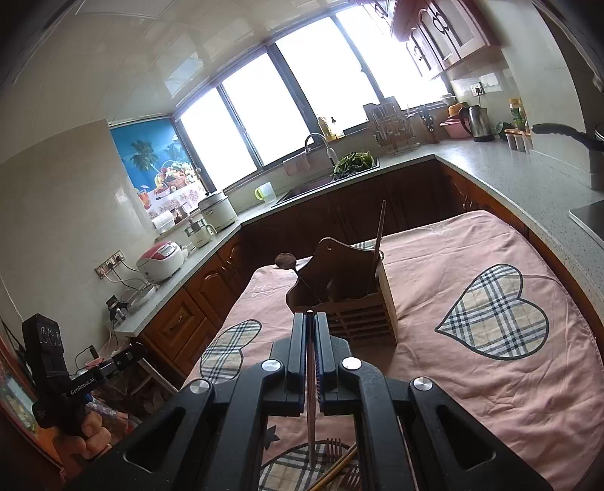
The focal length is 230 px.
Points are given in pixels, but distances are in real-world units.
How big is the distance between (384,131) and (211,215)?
1472 millimetres

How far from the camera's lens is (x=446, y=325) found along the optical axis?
32.0 centimetres

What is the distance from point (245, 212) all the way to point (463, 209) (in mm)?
1768

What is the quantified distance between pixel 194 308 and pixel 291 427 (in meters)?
1.088

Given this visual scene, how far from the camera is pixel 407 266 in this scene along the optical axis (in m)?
0.495

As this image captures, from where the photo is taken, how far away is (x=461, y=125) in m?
1.093

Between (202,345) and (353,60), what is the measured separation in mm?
2441

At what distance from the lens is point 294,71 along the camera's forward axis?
1.615m

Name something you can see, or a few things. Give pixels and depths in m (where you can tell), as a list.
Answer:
- thin metal utensil handle (311,415)
- fork (334,445): 0.235 m

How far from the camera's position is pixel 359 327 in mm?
343

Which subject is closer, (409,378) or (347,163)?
(409,378)

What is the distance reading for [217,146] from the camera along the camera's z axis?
2.185 m

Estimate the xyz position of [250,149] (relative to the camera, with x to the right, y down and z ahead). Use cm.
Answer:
(-57.2, -110.1, 210.9)

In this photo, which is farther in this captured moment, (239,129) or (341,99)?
(239,129)

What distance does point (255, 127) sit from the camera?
6.588ft

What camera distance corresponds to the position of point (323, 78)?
1602mm

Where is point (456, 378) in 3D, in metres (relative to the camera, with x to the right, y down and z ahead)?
(0.203, 0.161, 0.235)

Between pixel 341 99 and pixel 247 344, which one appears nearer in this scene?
pixel 247 344
